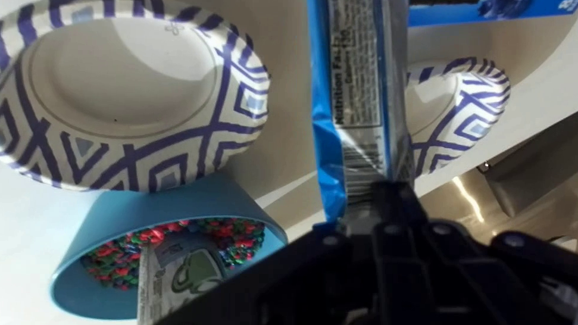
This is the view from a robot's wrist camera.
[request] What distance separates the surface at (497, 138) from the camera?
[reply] The camera is 457 millimeters from the surface at (497, 138).
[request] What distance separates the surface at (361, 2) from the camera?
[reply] The camera is 150 millimeters from the surface at (361, 2).
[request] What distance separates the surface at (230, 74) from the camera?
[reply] The camera is 260 millimeters from the surface at (230, 74).
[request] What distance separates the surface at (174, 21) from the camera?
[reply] The camera is 198 millimeters from the surface at (174, 21).
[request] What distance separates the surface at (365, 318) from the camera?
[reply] The camera is 93 millimeters from the surface at (365, 318).
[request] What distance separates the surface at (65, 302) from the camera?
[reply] The camera is 332 millimeters from the surface at (65, 302).
